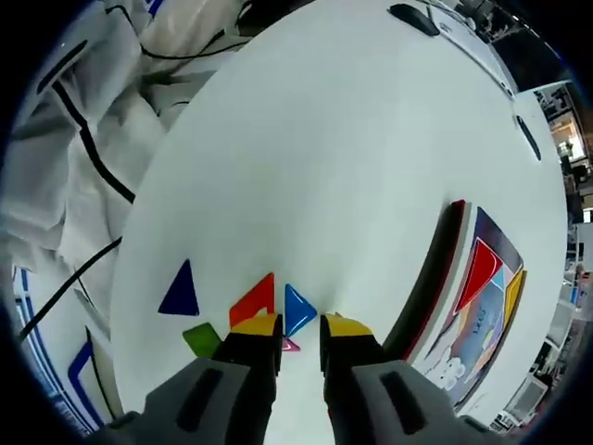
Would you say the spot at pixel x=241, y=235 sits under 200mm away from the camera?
Yep
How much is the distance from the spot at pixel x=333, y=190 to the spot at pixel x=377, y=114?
Measured point to point, the spot at pixel x=333, y=190 and the spot at pixel x=377, y=114 are 79mm apart.
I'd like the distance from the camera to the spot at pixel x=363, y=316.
From the viewpoint of this photo, the spot at pixel x=363, y=316 is 121mm away.
